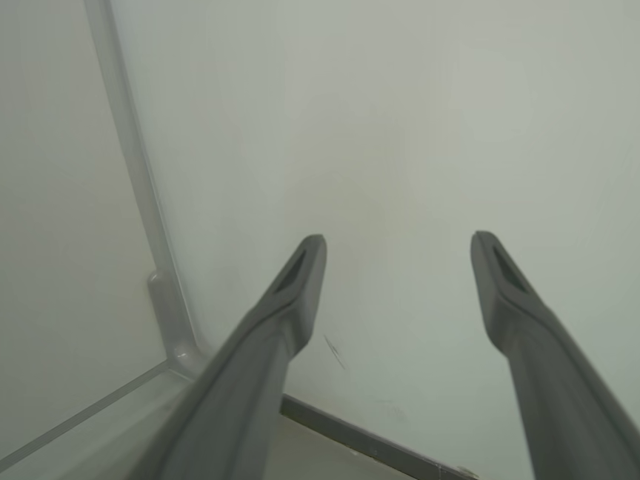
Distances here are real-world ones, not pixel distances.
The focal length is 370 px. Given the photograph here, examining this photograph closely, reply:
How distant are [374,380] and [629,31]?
442 millimetres

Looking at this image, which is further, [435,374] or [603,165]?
[435,374]

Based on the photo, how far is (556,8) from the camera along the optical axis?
226 mm

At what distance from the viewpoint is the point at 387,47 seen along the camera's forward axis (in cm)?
31.8

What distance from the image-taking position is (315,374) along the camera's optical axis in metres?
0.556

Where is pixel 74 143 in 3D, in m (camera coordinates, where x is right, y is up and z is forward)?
(-0.341, 0.136, 0.565)

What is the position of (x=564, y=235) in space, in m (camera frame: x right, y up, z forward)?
(0.196, 0.003, 0.272)

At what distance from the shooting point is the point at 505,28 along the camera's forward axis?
9.91 inches

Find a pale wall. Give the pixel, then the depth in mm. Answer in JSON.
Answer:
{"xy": [497, 115], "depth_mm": 276}

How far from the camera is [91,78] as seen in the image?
569 millimetres

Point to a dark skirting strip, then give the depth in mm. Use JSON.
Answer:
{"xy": [380, 449], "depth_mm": 518}

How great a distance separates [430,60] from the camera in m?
0.298

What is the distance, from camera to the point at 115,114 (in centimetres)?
59.8

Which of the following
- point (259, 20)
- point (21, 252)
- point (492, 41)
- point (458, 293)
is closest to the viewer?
point (492, 41)

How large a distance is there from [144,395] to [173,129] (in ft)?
1.473

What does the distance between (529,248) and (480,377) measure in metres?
0.160

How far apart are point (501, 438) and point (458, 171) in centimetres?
29.8

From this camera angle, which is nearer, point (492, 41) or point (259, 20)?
point (492, 41)

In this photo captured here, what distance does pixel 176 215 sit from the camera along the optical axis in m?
0.640
